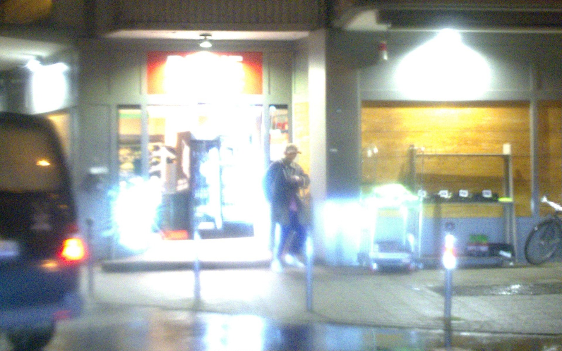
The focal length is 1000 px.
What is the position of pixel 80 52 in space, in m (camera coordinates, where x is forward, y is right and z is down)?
(15.64, -3.10, -1.85)

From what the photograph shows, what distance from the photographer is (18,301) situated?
7.00m

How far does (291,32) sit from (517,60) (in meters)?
3.39

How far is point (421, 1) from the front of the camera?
1489cm

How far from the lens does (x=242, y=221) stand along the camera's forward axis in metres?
18.5

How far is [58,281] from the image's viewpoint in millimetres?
7116

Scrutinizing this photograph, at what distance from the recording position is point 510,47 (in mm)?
14902

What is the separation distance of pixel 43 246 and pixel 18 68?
1221cm

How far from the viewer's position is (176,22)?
581 inches

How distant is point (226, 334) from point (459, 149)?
6.08m

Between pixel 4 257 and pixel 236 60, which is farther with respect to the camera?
pixel 236 60

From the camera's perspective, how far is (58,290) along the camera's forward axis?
718 cm

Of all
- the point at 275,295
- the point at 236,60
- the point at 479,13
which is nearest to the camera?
the point at 275,295

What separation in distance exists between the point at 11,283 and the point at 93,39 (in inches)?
348

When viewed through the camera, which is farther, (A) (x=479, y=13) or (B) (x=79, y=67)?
(B) (x=79, y=67)

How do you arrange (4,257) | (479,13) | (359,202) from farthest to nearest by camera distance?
(359,202) → (479,13) → (4,257)

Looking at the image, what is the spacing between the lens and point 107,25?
15.3 metres

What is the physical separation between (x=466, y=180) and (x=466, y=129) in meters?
0.75

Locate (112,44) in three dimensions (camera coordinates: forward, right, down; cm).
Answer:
(1540, -256, -195)

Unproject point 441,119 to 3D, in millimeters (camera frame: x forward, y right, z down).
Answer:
(14824, 2395, -776)

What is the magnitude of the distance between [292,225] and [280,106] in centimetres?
250

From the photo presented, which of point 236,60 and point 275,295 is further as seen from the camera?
point 236,60

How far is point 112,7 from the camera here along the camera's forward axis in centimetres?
1519
